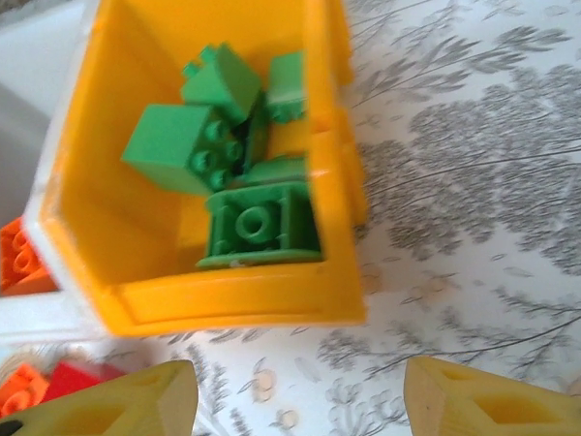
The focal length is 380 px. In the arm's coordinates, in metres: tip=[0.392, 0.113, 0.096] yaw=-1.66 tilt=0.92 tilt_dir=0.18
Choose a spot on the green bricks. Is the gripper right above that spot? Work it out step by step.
Green bricks: at (259, 228)
Where the gripper would land: (362, 388)
Error right in the picture ≈ -0.032 m
Error up in the picture ≈ 0.064 m
Picture right, in the arm's axes = (cos(yaw), sin(yaw)) = (cos(-1.66), sin(-1.66)) = (-0.089, -0.996)
Picture up, in the arm's axes = (-sin(yaw), cos(yaw)) = (0.996, -0.089)
Move = error right * picture right + error up * picture up = -0.032 * (-0.089, -0.996) + 0.064 * (0.996, -0.089) = (0.067, 0.026) m
New position = tip + move = (0.392, 0.113) + (0.067, 0.026) = (0.459, 0.139) m
Distance to move = sqrt(0.067^2 + 0.026^2) = 0.072 m
Lined up (within 0.02 m)? 0.072 >= 0.02, so no
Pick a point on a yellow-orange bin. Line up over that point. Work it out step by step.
Yellow-orange bin: at (226, 300)
Where the gripper would land: (362, 388)
Error right in the picture ≈ -0.046 m
Error up in the picture ≈ 0.034 m
Picture right, in the arm's axes = (cos(yaw), sin(yaw)) = (cos(-1.66), sin(-1.66)) = (-0.089, -0.996)
Picture up, in the arm's axes = (-sin(yaw), cos(yaw)) = (0.996, -0.089)
Move = error right * picture right + error up * picture up = -0.046 * (-0.089, -0.996) + 0.034 * (0.996, -0.089) = (0.038, 0.043) m
New position = tip + move = (0.392, 0.113) + (0.038, 0.043) = (0.430, 0.156) m
Distance to move = sqrt(0.038^2 + 0.043^2) = 0.057 m
Lined up before the move (within 0.02 m)? 0.057 >= 0.02, so no
